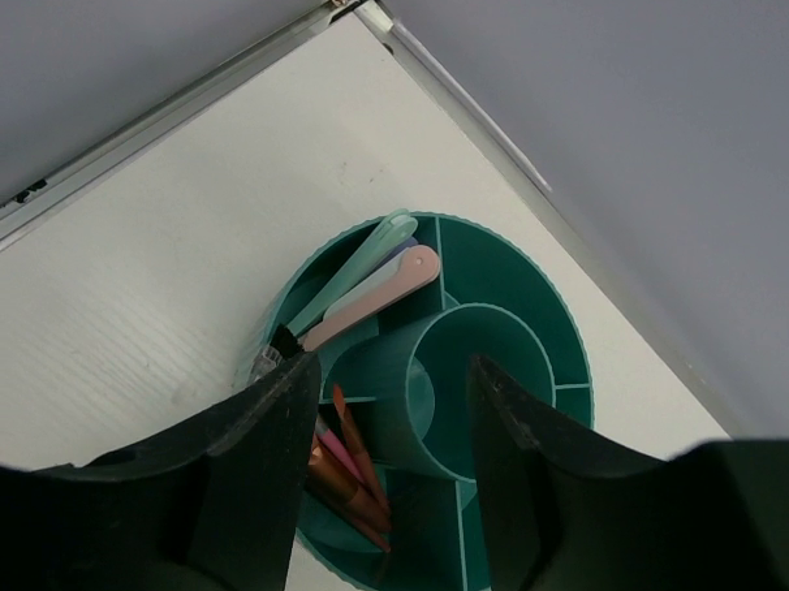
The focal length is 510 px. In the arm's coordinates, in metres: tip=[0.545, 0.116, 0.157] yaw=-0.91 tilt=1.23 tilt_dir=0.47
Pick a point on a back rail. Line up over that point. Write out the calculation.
Back rail: pixel (195, 90)
Going straight down, the gripper lands at: (280, 404)
Gap right in the picture ≈ -0.062 m
Gap up in the picture ≈ 0.176 m
Picture right, in the arm's axes = (cos(yaw), sin(yaw)) = (cos(-0.91), sin(-0.91)) = (0.614, -0.790)
Picture up, in the arm's axes = (-sin(yaw), cos(yaw)) = (0.790, 0.614)
Move = gap right × picture right + gap up × picture up = -0.062 × (0.614, -0.790) + 0.176 × (0.790, 0.614) = (0.101, 0.157) m
Goal = tip + move = (0.545, 0.116) + (0.101, 0.157) = (0.646, 0.273) m
Distance to move = √(0.101² + 0.157²) = 0.187 m
Already lined up (within 0.02 m)? 0.187 ≥ 0.02, so no
